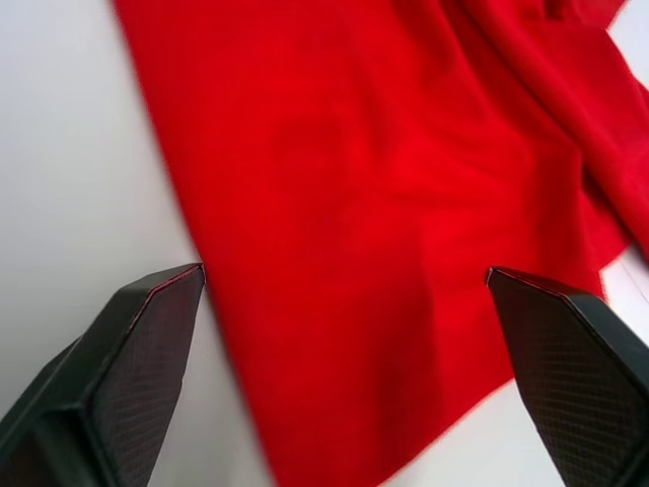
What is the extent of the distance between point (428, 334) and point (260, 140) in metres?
0.073

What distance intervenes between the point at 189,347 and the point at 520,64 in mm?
171

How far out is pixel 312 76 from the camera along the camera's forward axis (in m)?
0.129

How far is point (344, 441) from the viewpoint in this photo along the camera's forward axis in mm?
97

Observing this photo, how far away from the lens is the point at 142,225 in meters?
0.099

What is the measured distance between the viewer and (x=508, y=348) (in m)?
0.090

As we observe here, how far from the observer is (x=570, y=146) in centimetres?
16.9

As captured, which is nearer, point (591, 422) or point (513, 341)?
point (591, 422)

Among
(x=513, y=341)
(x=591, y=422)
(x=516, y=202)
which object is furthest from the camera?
(x=516, y=202)

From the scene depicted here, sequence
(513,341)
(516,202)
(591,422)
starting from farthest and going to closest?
1. (516,202)
2. (513,341)
3. (591,422)

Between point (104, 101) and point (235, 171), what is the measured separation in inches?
1.57

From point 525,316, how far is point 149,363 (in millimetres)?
74

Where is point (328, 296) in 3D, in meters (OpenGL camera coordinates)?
(0.001, -0.015, -0.107)

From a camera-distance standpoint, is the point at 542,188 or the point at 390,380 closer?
the point at 390,380

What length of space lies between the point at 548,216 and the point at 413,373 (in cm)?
9.6

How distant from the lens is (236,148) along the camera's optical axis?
0.363 feet

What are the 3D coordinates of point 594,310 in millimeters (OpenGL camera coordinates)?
(45, -12, -66)

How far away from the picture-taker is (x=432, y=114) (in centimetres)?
15.0

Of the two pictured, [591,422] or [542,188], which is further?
[542,188]

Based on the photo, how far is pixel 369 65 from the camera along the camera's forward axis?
14.1 centimetres

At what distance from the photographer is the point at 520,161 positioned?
0.164m

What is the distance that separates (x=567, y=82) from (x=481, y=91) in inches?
1.90

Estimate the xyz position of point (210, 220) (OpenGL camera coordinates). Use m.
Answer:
(-0.030, 0.005, -0.103)
